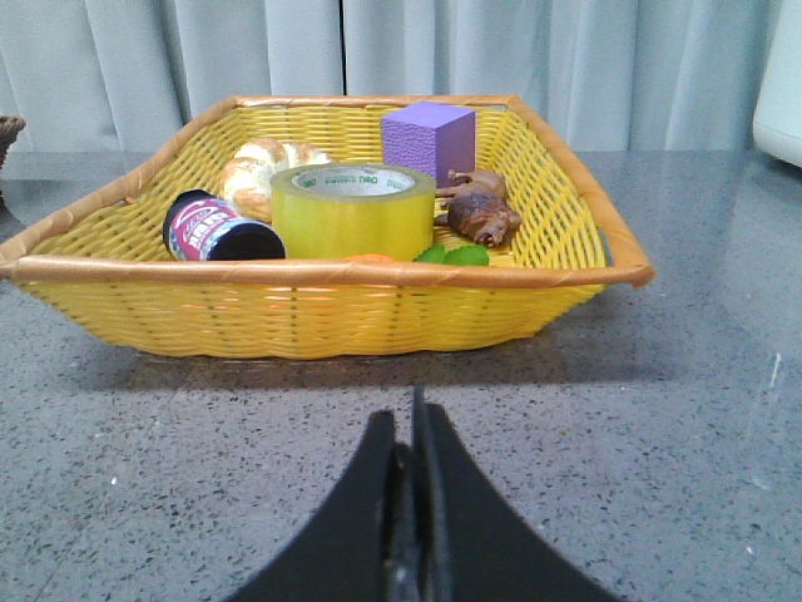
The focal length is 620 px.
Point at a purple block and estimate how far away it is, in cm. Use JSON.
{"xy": [427, 137], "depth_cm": 50.1}
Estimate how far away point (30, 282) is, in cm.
26.1
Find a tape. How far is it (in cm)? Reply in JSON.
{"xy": [335, 210], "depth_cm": 36.6}
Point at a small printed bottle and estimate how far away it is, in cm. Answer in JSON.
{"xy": [204, 226], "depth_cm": 35.0}
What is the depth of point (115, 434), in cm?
26.2
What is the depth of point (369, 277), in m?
0.254
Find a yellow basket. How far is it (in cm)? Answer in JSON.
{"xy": [95, 260], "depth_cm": 25.6}
